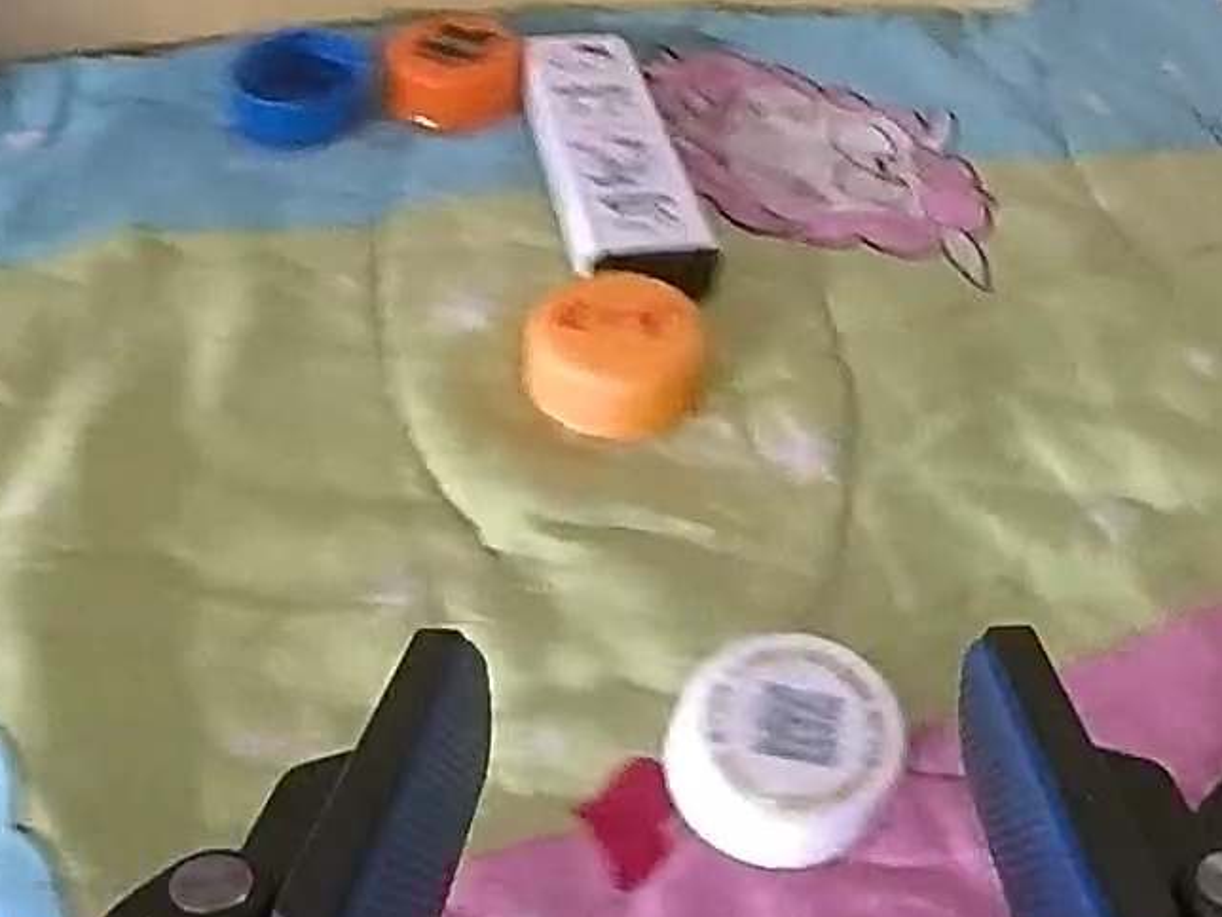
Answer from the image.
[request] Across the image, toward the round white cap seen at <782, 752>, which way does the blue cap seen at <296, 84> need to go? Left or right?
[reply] right
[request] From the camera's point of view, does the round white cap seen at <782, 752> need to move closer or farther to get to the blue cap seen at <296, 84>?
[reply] farther
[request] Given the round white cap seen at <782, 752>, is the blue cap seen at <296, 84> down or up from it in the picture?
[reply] up
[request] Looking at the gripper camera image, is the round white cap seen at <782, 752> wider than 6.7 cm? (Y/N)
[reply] N
